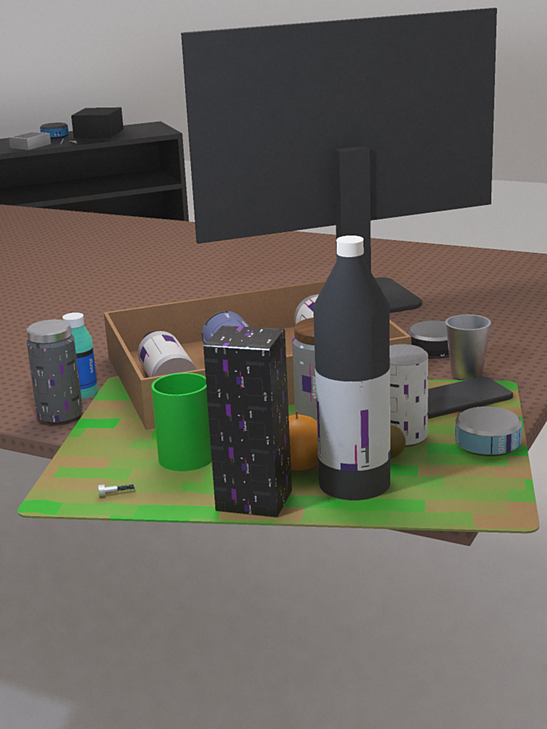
Estimate the real-world distance between the box seen at x=248, y=419 and the can seen at x=430, y=338. Use a full sentence.
The distance from the box seen at x=248, y=419 to the can seen at x=430, y=338 is 0.55 m.
Range to the cup seen at x=467, y=344? Use a full sentence.
Looking through the camera, the cup seen at x=467, y=344 is about 1.63 m away.
distance the cup seen at x=467, y=344 and the jar seen at x=54, y=371
Use a full sentence.
The distance of the cup seen at x=467, y=344 from the jar seen at x=54, y=371 is about 0.59 m.
For this image, is the box seen at x=248, y=419 less than 2.3 m away from the camera?
yes
camera to the jar seen at x=54, y=371 distance pls
Use a full sentence.
Measured from the camera, the jar seen at x=54, y=371 is 1.54 m away.
Let me know the depth of the surface at x=175, y=290. Use a full sentence.
The surface at x=175, y=290 has a depth from the camera of 2.12 m.
What's the depth of the can seen at x=430, y=338 in this frame? Use a full sentence.
The range from the camera to the can seen at x=430, y=338 is 1.74 m.
The surface at x=293, y=142 to the surface at x=175, y=290, how far? Reply in plain English.
Straight-line distance, the surface at x=293, y=142 to the surface at x=175, y=290: 0.41 m.
